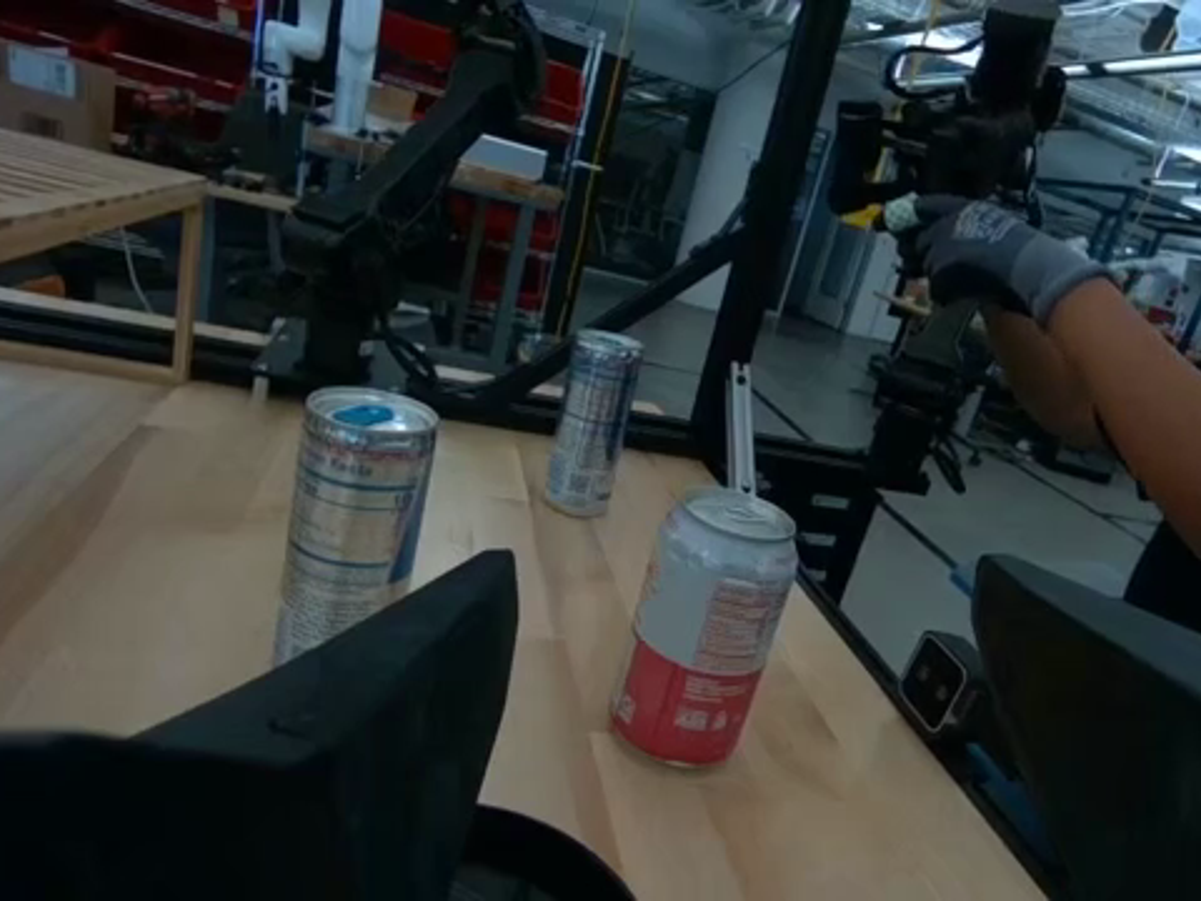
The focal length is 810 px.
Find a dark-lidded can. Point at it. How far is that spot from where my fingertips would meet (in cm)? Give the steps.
Where the fingertips would meet: at (766, 600), depth ~ 11.0 cm
Dark-lidded can: at (604, 366), depth ~ 59.9 cm
Ahead = object depth - fingertip depth = 59.9 - 11.0 = 48.9 cm
Right of the fingertips ~ -7.4 cm
Down from the fingertips ~ -8.7 cm
Distance = sqrt(ahead**2 + right**2 + down**2) = sqrt(48.9**2 + (-7.4)**2 + (-8.7)**2) = 50.2 cm
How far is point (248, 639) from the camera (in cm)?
38.9
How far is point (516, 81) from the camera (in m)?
0.782
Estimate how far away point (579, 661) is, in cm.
44.7
